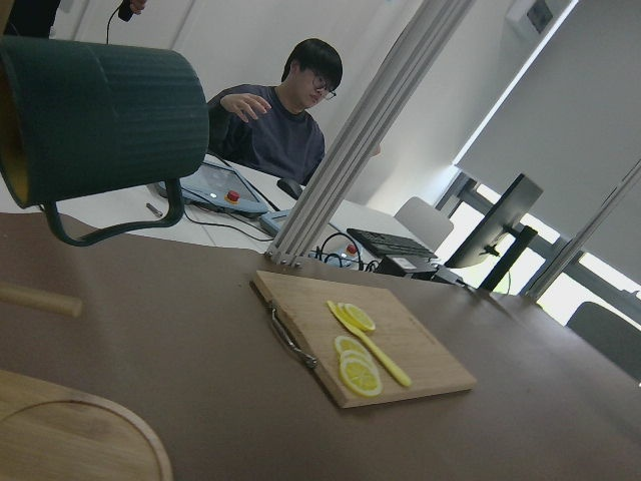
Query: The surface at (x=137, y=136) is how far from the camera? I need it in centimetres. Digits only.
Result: 24.9
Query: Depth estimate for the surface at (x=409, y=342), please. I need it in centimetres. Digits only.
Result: 75.3
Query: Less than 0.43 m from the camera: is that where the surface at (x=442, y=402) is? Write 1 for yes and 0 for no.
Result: 0
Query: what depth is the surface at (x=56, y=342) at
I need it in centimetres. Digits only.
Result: 40.3
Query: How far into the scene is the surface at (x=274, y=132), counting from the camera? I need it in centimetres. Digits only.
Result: 173.7
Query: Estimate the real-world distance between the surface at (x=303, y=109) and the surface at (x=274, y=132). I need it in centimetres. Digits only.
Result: 16.2
